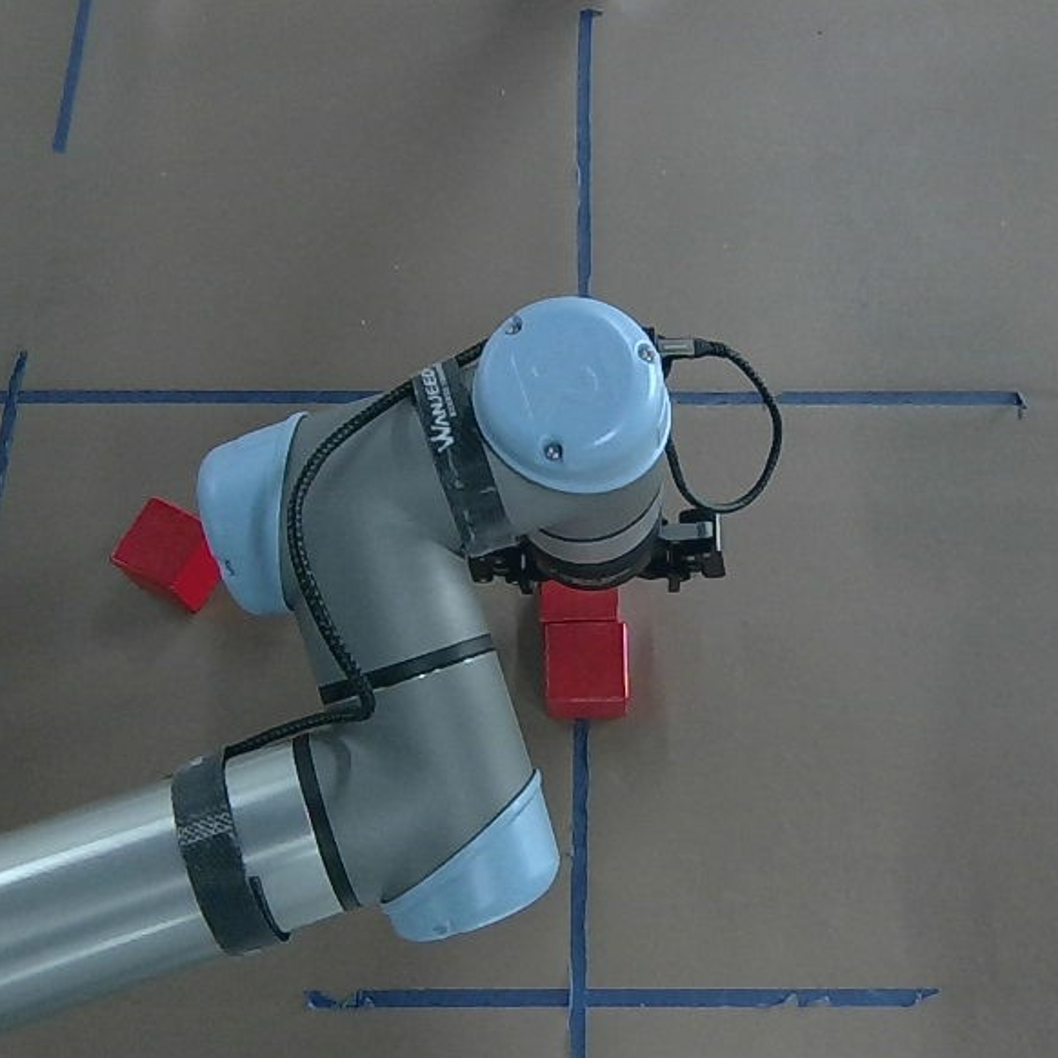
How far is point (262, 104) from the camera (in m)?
0.984
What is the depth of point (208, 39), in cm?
101.0
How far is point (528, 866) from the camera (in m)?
0.513
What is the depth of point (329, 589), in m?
0.507
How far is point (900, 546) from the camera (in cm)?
86.0
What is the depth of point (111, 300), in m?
0.924
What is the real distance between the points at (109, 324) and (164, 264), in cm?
6.0
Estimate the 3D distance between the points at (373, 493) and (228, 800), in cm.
13.2
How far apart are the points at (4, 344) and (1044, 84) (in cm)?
80.5
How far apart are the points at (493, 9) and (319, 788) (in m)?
0.742
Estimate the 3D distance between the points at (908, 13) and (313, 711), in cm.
71.6
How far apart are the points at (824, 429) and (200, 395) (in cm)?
44.0
